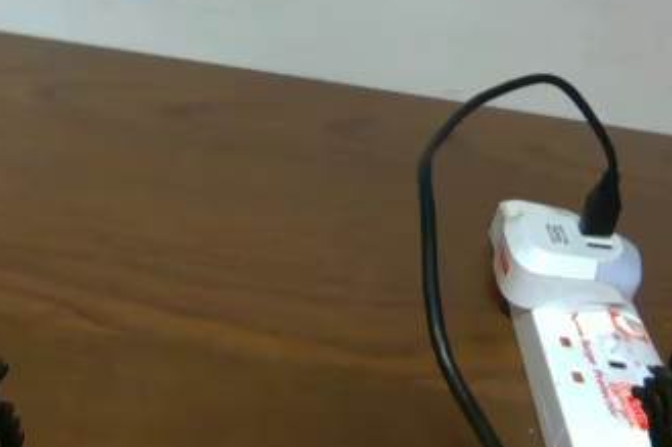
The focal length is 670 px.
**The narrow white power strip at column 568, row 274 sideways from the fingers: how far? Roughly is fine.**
Right: 13 cm

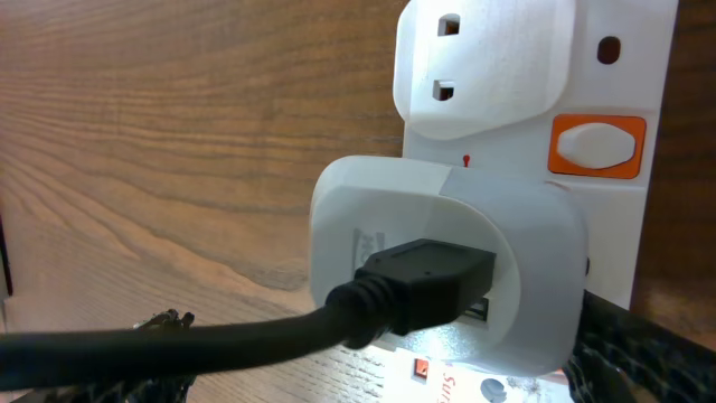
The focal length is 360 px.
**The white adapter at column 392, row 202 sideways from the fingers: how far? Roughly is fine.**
Right: 1 cm

